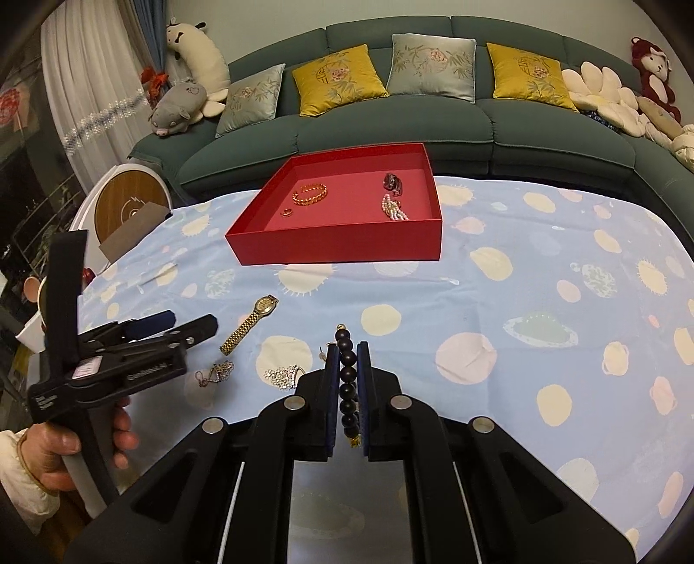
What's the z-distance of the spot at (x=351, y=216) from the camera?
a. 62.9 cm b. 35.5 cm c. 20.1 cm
b
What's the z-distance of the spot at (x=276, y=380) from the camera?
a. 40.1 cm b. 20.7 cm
b
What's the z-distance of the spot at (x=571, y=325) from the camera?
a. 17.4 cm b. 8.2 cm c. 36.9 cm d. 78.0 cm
a
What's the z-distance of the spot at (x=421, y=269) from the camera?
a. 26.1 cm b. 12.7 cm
a
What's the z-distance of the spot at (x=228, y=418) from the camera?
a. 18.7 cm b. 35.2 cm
a
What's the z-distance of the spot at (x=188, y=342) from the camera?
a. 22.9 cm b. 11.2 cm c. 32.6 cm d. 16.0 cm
d
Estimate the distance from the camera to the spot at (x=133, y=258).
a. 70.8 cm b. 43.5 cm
b
